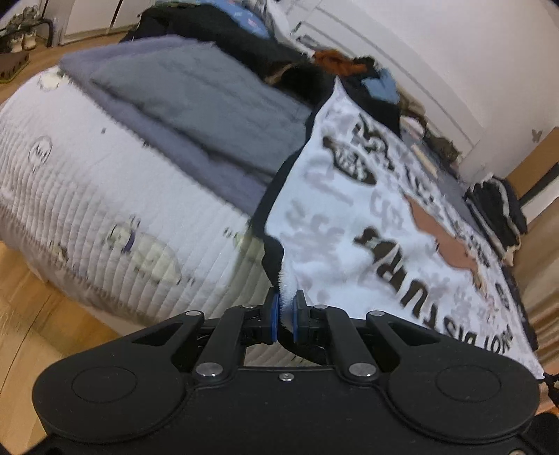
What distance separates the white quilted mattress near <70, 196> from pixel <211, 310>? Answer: 15.6 cm
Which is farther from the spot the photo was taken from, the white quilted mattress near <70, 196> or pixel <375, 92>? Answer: pixel <375, 92>
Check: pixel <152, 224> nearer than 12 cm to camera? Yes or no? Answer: no
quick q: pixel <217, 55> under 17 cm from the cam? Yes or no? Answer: no
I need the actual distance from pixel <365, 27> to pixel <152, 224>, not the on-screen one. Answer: 200.1 cm
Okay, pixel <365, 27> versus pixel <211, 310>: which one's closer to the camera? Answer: pixel <211, 310>
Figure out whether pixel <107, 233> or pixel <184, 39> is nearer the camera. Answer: pixel <107, 233>
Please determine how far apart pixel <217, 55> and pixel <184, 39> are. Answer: 8.1 cm
